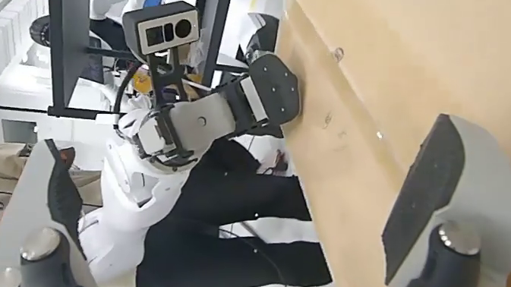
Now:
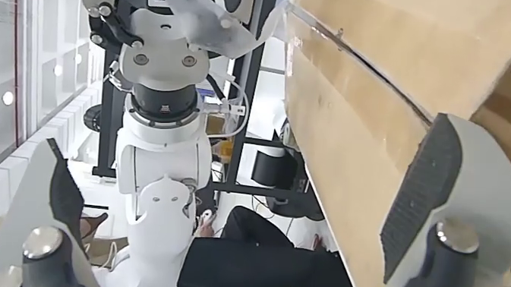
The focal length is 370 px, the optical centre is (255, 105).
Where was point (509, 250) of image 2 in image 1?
on the gripper
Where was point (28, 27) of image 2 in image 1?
out of view
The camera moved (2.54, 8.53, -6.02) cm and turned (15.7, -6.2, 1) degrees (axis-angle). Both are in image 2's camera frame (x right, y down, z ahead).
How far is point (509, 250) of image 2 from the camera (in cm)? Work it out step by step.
In image 1: it moves with the camera, so can't triangulate
Depth ≈ 7.5 cm
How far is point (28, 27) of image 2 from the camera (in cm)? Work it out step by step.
In image 1: out of view, so can't triangulate
Depth ≈ 482.2 cm
